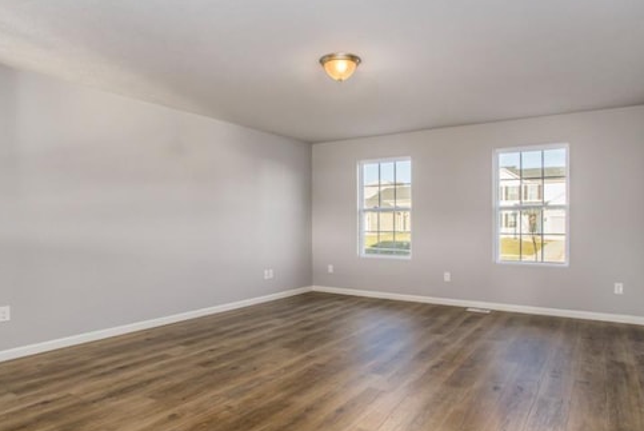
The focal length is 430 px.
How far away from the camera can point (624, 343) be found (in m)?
3.87

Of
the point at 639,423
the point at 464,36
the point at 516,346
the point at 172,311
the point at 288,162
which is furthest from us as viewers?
the point at 288,162

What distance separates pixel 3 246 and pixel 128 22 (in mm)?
2140

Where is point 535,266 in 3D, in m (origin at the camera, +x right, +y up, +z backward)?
(2.62, -0.62, -5.20)

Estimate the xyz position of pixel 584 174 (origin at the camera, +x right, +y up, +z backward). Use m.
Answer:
(3.04, 0.48, -4.93)

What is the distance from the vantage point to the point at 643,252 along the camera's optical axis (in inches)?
181

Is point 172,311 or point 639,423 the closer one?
point 639,423

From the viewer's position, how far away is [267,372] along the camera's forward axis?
126 inches

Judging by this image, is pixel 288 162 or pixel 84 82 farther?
pixel 288 162

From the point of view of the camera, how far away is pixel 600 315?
4794mm

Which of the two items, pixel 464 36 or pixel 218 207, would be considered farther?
pixel 218 207

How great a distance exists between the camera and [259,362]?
345cm

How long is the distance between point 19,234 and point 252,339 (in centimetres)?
217

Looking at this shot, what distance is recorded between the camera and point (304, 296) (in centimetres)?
642

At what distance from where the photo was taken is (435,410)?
2512mm

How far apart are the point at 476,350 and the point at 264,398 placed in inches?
77.7

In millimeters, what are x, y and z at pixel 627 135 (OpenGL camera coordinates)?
(3386, 884, -4714)

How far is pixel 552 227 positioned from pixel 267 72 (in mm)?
3824

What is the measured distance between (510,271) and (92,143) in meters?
4.89

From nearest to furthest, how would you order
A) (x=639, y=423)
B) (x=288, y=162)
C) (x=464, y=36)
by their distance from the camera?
(x=639, y=423)
(x=464, y=36)
(x=288, y=162)

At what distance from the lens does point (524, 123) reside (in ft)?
17.3

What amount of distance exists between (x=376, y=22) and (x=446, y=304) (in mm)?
4013

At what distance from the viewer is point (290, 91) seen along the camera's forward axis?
4.26 metres
